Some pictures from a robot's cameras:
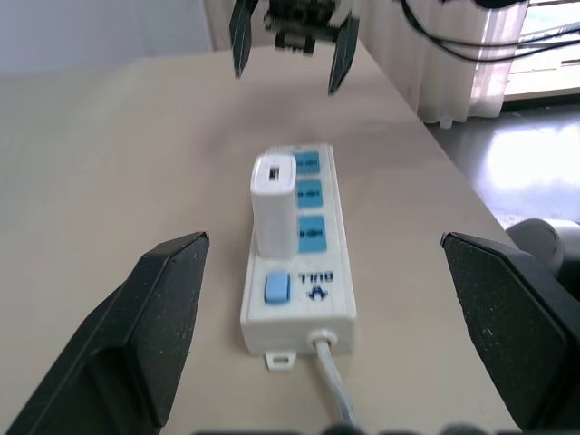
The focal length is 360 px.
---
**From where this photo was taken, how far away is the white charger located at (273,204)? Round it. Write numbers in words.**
eighteen centimetres

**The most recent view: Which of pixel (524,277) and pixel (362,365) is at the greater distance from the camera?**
pixel (362,365)

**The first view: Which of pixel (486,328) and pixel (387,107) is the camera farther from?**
pixel (387,107)

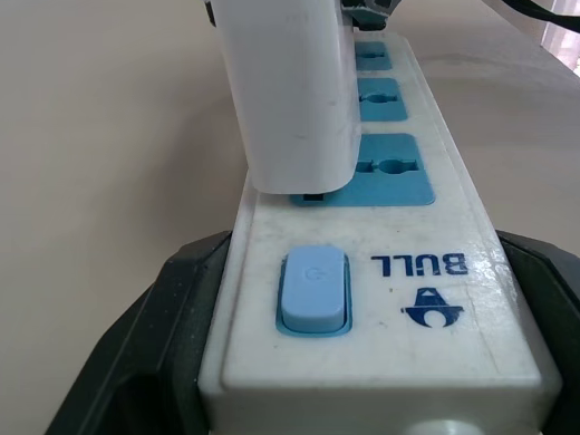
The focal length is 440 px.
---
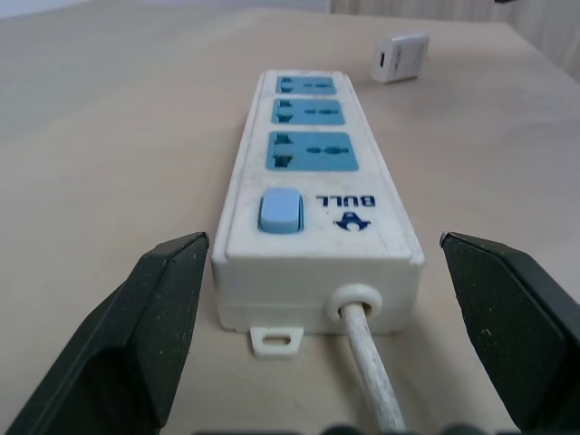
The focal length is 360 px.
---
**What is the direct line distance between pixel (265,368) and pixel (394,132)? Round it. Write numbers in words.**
eighteen centimetres

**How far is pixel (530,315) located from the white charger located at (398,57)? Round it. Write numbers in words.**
twenty-nine centimetres

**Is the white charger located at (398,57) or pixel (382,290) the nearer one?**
pixel (382,290)

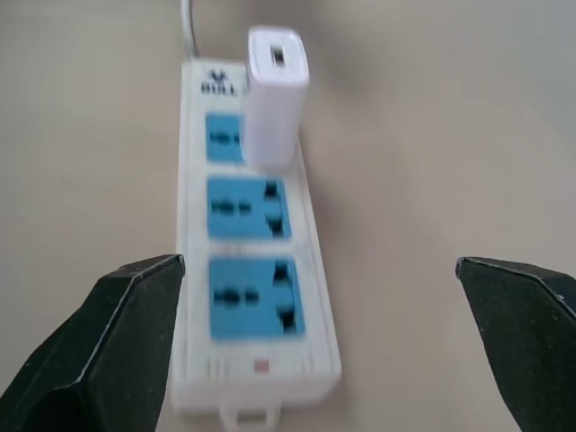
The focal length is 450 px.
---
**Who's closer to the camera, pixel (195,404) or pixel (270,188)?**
pixel (195,404)

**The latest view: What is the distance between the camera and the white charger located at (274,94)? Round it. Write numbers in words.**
eighteen centimetres

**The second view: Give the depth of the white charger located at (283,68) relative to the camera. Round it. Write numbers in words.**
eight centimetres

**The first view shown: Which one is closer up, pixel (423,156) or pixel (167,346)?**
pixel (167,346)

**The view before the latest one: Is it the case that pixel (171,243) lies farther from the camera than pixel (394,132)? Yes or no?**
no

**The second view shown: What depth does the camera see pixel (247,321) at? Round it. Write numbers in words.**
seven centimetres

